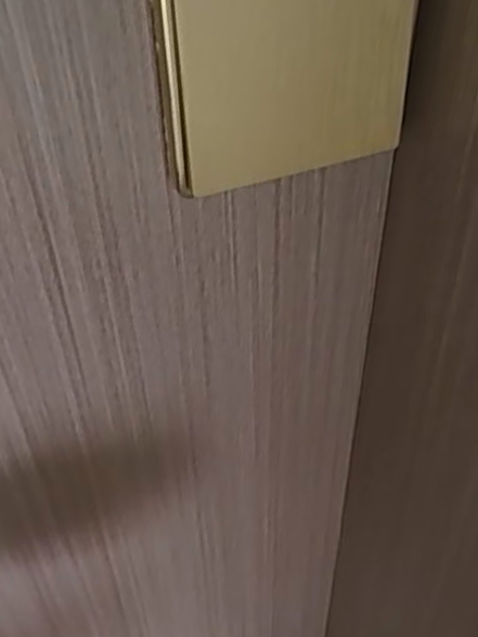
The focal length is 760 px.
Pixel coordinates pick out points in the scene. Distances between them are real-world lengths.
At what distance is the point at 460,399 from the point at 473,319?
0.042 m

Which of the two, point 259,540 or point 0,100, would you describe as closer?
point 0,100

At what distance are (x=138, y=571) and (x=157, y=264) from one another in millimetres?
227

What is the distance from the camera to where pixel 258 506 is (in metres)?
0.441

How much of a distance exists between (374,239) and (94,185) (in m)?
0.128

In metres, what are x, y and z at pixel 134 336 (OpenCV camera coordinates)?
(-0.042, 0.007, 0.310)

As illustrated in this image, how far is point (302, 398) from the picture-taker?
1.242 feet

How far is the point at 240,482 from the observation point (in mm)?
415

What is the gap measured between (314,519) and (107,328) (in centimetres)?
22.9

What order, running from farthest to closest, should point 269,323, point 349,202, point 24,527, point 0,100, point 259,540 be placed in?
point 259,540
point 24,527
point 269,323
point 349,202
point 0,100

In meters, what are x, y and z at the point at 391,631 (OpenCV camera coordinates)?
(0.091, 0.187, 0.480)

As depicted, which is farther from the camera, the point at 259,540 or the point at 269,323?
the point at 259,540

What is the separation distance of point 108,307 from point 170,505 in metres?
0.154

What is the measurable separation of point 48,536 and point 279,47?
10.88 inches

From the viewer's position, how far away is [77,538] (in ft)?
1.314

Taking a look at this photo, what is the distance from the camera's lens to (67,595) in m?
0.427

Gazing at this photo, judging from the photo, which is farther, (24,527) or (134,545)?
(134,545)

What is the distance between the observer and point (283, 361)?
0.354 m

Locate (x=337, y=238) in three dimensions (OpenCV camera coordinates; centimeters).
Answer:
(4.0, -3.3, 31.3)

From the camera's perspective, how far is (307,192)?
0.287m

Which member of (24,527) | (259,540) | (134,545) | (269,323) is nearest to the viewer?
(269,323)

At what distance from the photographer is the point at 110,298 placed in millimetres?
290

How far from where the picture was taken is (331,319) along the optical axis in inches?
13.54
